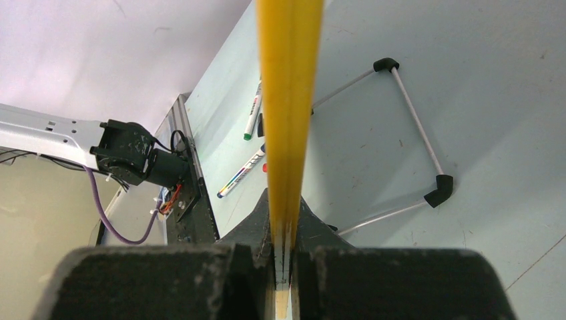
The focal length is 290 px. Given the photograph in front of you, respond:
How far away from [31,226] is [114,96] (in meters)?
0.498

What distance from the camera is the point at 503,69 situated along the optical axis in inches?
8.18

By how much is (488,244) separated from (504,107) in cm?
9.5

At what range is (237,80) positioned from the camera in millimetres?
534

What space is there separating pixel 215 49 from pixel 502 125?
683 mm

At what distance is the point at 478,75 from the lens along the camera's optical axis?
0.219m

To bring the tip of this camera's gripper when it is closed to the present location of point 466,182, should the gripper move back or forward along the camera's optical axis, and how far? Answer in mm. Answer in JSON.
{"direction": "forward", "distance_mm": 49}

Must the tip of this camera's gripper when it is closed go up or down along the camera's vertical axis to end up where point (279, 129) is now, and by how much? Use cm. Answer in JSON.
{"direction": "up", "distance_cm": 2.3}

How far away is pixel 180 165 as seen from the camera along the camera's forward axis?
1.709 ft

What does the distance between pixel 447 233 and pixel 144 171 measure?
1.463 feet

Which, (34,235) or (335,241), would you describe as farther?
(34,235)

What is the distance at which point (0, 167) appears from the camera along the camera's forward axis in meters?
0.746

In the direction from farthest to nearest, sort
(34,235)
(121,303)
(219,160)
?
(34,235)
(219,160)
(121,303)

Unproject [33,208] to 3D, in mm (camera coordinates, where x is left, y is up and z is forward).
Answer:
(736, -137, 828)

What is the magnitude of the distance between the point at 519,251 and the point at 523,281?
0.055 feet

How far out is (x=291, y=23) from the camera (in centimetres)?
4.5

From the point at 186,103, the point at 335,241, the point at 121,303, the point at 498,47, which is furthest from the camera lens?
the point at 186,103

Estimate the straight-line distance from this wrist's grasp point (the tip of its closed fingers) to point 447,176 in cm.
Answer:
13.0

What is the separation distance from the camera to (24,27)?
0.576 m

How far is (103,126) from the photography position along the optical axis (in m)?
0.435

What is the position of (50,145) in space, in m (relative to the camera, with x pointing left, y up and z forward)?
(0.338, 0.022, 0.408)

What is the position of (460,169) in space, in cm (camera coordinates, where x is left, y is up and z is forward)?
(-12.5, -0.6, 20.3)

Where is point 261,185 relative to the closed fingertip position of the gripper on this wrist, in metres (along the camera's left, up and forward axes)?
(0.030, -0.013, 0.216)

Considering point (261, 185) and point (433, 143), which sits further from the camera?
point (261, 185)

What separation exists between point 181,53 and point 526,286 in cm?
75.8

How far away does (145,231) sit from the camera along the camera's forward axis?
1.937ft
